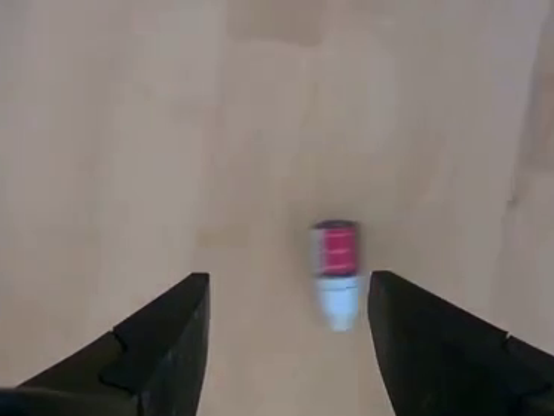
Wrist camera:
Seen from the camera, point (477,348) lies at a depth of 7.2 centimetres.
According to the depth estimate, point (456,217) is 23.6 centimetres from the camera.
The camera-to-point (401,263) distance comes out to 23.7 centimetres.
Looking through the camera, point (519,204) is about 23.7 centimetres away.
